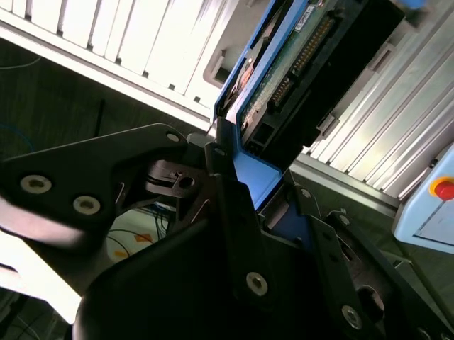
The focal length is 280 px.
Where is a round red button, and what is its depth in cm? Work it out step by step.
Location: (443, 190)
Opposite edges: (444, 180), (444, 200)
Span in pixels = 200 − 180 = 20 px
True span ≈ 3.0 cm
Depth = focal length × true span / span in pixels = 280 × 3.0 / 20 = 42.0 cm
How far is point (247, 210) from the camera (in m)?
0.087
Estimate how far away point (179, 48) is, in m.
0.376
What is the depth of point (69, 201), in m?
0.066
